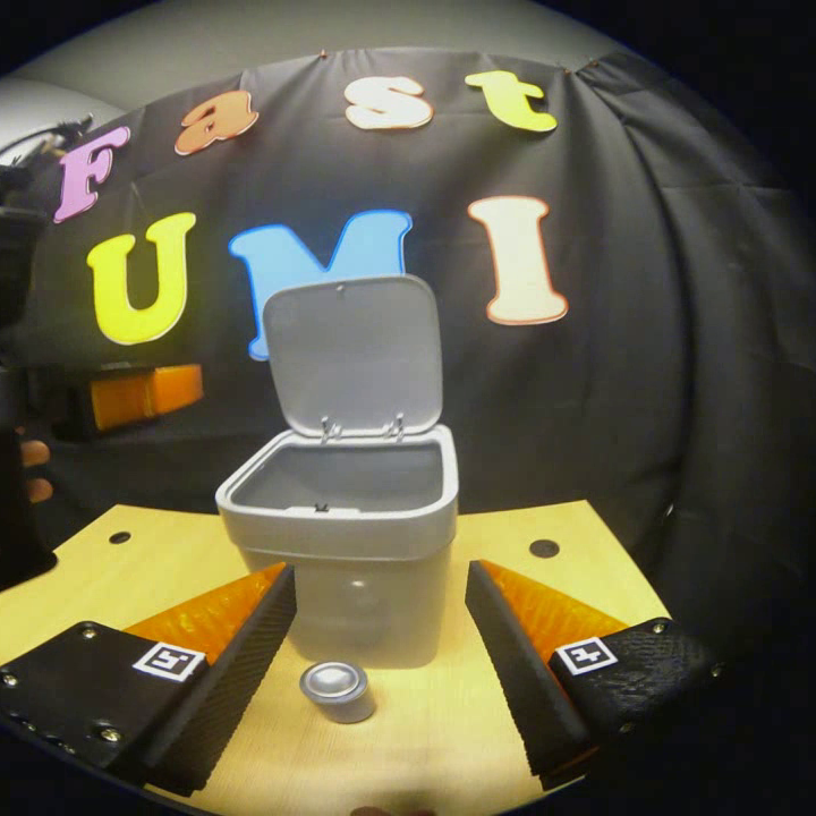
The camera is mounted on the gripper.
**need width of the lid near (353, 330)
In meters, please. Tell me briefly.**
The lid near (353, 330) has a width of 0.200 metres.

**How far from the camera would you say the lid near (353, 330) is, in meters? Use a full sentence.**
The picture puts the lid near (353, 330) at a depth of 0.387 metres.

**How far does the camera sit from the white desktop bin near (287, 500), in meters? Use a full sentence.**
The depth of the white desktop bin near (287, 500) is 0.437 metres.

**What is the distance between the white desktop bin near (287, 500) and the lid near (353, 330), measured point to point, in meters? Use a full sentence.**
The segment joining the white desktop bin near (287, 500) and the lid near (353, 330) has a length of 0.251 metres.

